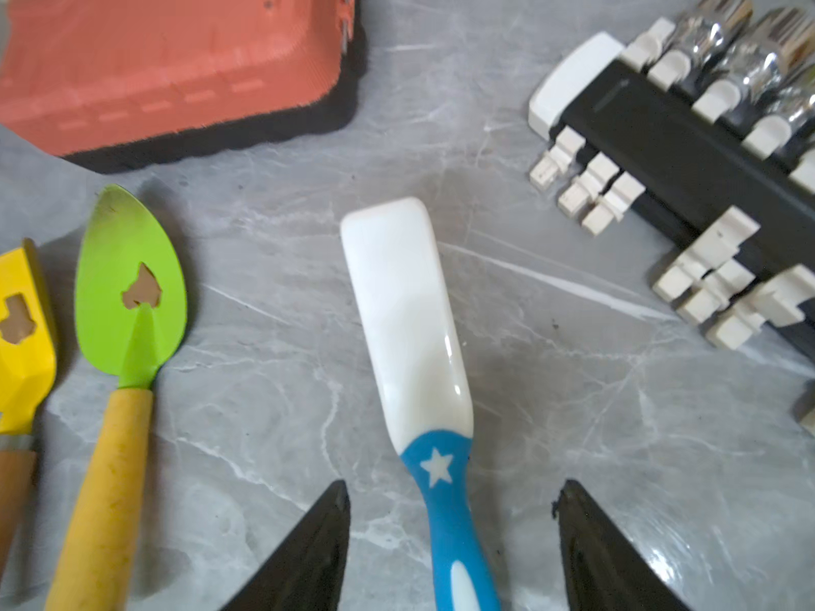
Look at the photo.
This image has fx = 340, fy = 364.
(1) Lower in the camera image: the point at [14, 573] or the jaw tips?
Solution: In the camera image, the point at [14, 573] appears lower than the jaw tips.
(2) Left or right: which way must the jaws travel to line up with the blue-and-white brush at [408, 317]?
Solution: left
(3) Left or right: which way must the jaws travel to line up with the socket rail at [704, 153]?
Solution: right
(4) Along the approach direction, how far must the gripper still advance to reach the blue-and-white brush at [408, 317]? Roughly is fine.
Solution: Looks like 5cm.
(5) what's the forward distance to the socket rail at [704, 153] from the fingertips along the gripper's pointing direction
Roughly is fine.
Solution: Something like 9cm.
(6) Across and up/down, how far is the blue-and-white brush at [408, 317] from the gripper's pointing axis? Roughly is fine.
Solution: Go 2cm left and 3cm up.
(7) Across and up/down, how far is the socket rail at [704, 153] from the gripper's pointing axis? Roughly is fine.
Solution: Move 11cm right and 8cm up.
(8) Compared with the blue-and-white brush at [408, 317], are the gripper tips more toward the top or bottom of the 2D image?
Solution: The gripper tips are nearer the bottom of the 2D image than the blue-and-white brush at [408, 317].
